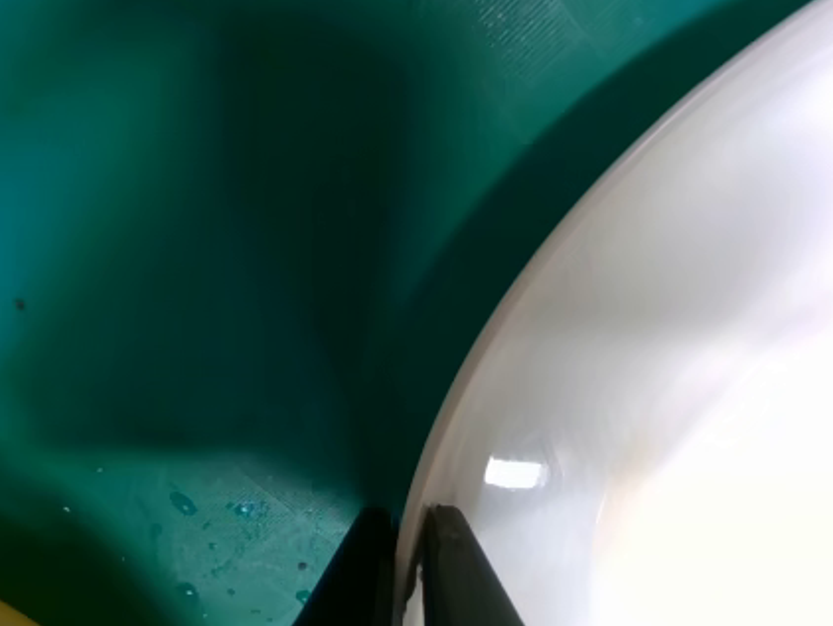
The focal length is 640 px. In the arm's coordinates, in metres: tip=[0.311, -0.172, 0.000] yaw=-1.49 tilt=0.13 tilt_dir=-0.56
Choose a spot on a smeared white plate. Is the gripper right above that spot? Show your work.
Smeared white plate: at (762, 352)
Where the gripper would land: (402, 524)
Offset right in the image: about 0.051 m
Offset up in the image: about 0.028 m
Image right, in the arm's axes = (cos(yaw), sin(yaw)) = (cos(-1.49), sin(-1.49)) = (0.081, -0.997)
Image up, in the arm's axes = (-sin(yaw), cos(yaw)) = (0.997, 0.081)
Move = offset right * image right + offset up * image up = 0.051 * (0.081, -0.997) + 0.028 * (0.997, 0.081) = (0.032, -0.049) m
New position = tip + move = (0.311, -0.172) + (0.032, -0.049) = (0.343, -0.221) m
Length of the move = sqrt(0.032^2 + (-0.049)^2) = 0.059 m
Lined up (within 0.02 m)? 0.059 >= 0.02, so no
